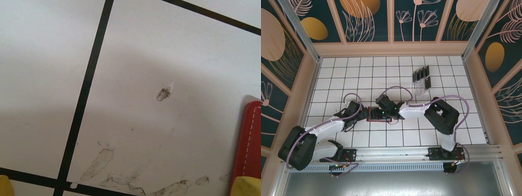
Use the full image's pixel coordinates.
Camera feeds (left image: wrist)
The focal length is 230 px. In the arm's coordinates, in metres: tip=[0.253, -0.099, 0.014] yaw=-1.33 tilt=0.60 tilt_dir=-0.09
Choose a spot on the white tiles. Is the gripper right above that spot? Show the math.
White tiles: at (16, 52)
Going straight down, the gripper lands at: (116, 182)
Gap right in the picture ≈ -0.046 m
Gap up in the picture ≈ 0.058 m
Picture right, in the arm's axes = (cos(yaw), sin(yaw)) = (cos(-1.33), sin(-1.33)) = (0.238, -0.971)
Picture up, in the arm's axes = (-sin(yaw), cos(yaw)) = (0.971, 0.238)
Move = gap right × picture right + gap up × picture up = -0.046 × (0.238, -0.971) + 0.058 × (0.971, 0.238) = (0.045, 0.058) m
New position = tip + move = (0.253, -0.099) + (0.045, 0.058) = (0.298, -0.041) m
Length of the move = √(0.045² + 0.058²) = 0.073 m
Lined up (within 0.02 m)? 0.073 ≥ 0.02, so no
